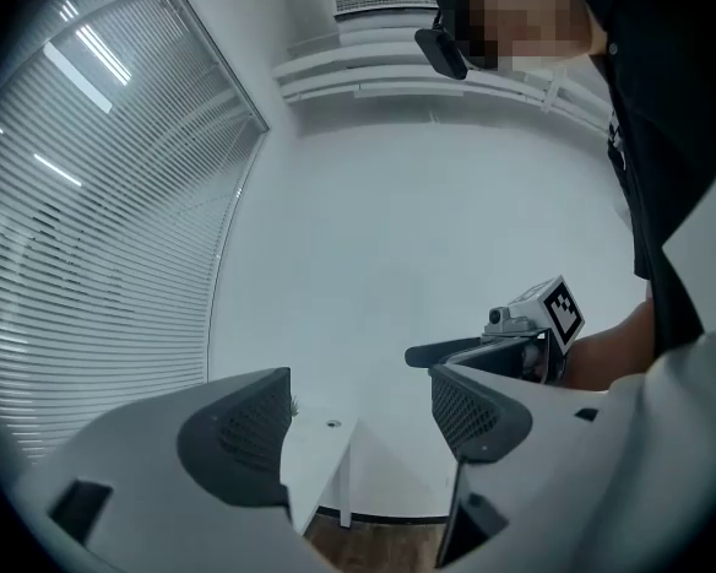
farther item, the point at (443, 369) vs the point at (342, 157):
The point at (342, 157)
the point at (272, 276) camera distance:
102 cm
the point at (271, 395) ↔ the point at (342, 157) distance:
141 cm
